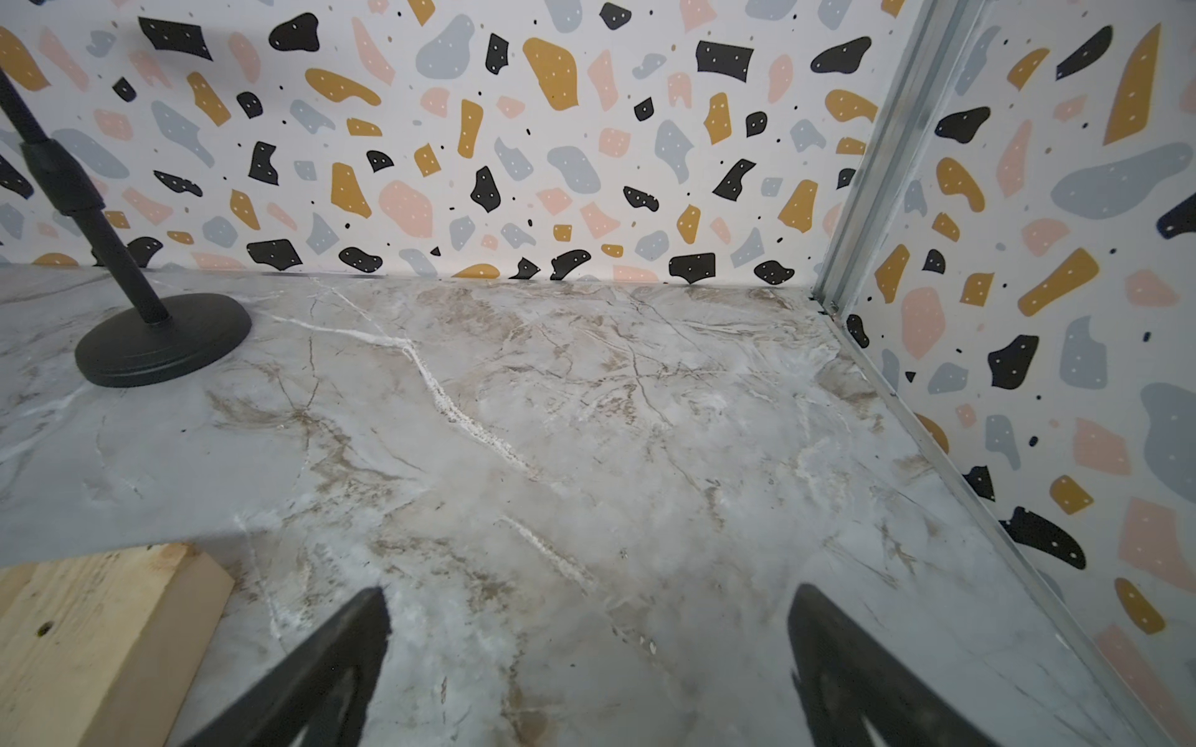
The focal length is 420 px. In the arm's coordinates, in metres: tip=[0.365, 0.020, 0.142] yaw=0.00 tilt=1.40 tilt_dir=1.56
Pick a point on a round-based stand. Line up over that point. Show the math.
Round-based stand: at (131, 353)
Going straight down, the gripper lands: below the image
Offset right in the image ≈ -0.361 m
Offset up in the image ≈ 0.225 m
Image right, in the arm's axes = (cos(yaw), sin(yaw)) = (cos(0.00), sin(0.00)) = (1.000, 0.000)
Image up, in the arm's axes = (-sin(yaw), cos(yaw)) = (0.000, 1.000)
Move = offset right × image right + offset up × image up = -0.361 × (1.000, 0.000) + 0.225 × (0.000, 1.000) = (-0.361, 0.225) m
Target = tip + move = (0.365, 0.020) + (-0.361, 0.225) = (0.004, 0.245) m
Distance to move = √((-0.361)² + 0.225²) = 0.425 m
Lined up before the move (within 0.02 m)? 0.425 ≥ 0.02, so no
